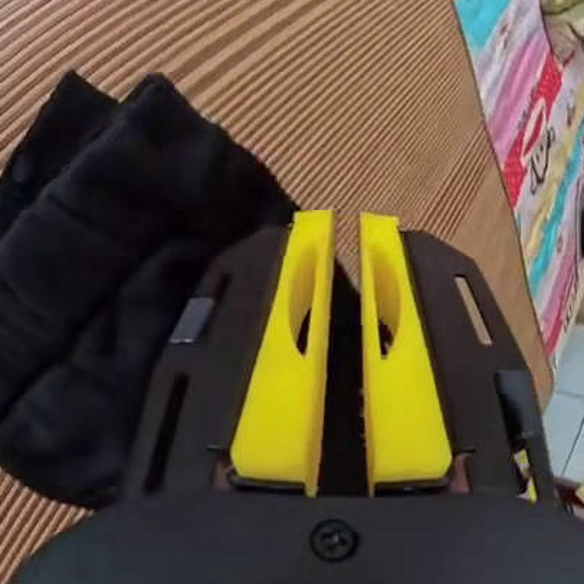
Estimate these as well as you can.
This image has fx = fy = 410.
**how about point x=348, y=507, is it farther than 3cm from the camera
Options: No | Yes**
Yes

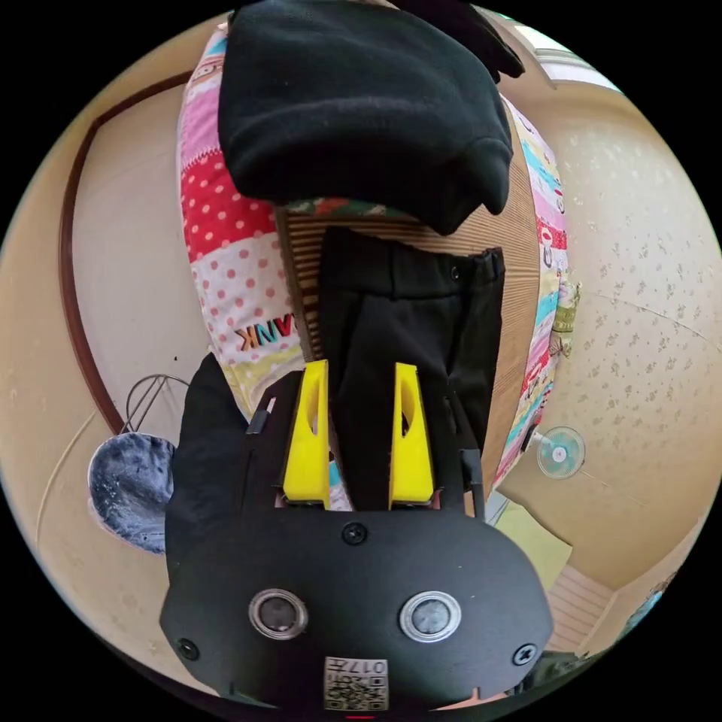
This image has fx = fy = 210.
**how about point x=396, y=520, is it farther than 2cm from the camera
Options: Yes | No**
Yes

